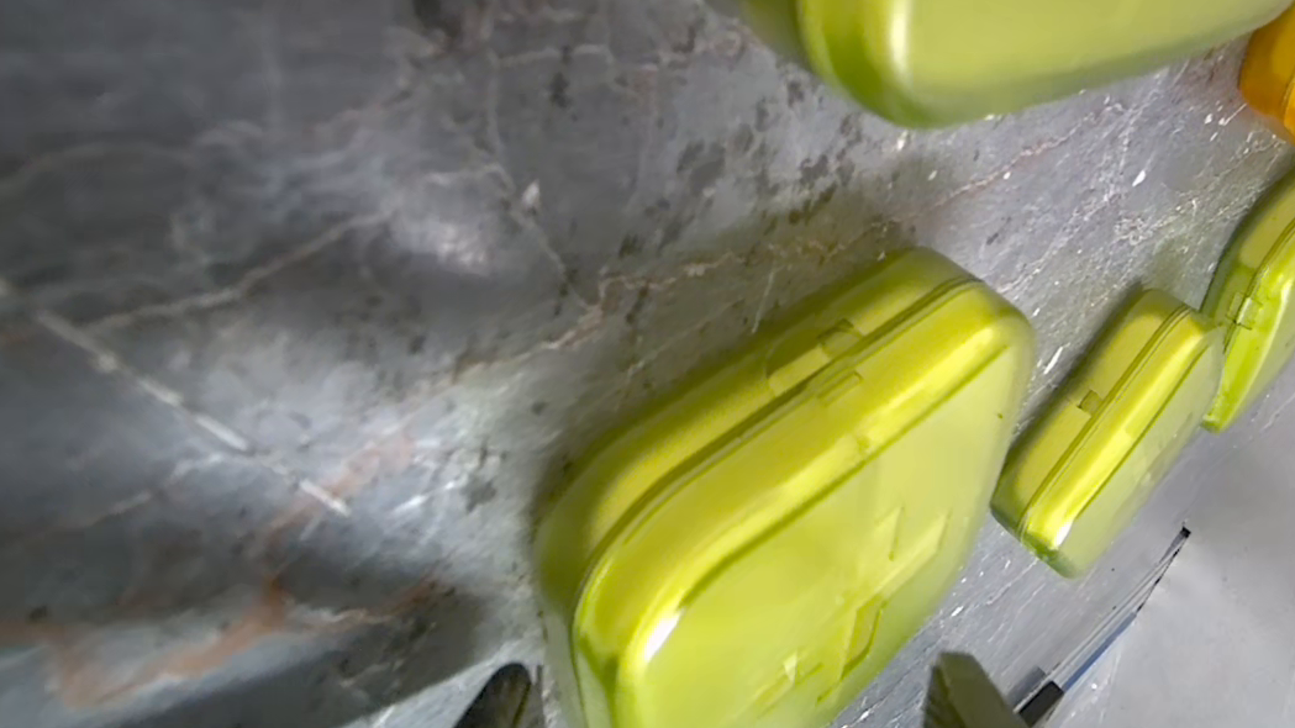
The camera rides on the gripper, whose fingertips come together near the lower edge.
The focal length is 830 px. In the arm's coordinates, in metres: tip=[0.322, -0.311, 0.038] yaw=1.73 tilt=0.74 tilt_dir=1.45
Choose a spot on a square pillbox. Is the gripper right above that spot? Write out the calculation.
Square pillbox: at (783, 539)
Spot straight below the gripper: (717, 696)
Offset right in the picture: about 0.010 m
Offset up in the picture: about 0.020 m
Picture right, in the arm's axes = (cos(yaw), sin(yaw)) = (cos(1.73), sin(1.73)) = (-0.159, 0.987)
Picture up, in the arm's axes = (-sin(yaw), cos(yaw)) = (-0.987, -0.159)
Move = offset right * picture right + offset up * picture up = 0.010 * (-0.159, 0.987) + 0.020 * (-0.987, -0.159) = (-0.021, 0.007) m
Target = tip + move = (0.322, -0.311) + (-0.021, 0.007) = (0.301, -0.304) m
Distance to move = sqrt((-0.021)^2 + 0.007^2) = 0.022 m
Lined up (within 0.02 m)? 0.022 >= 0.02, so no
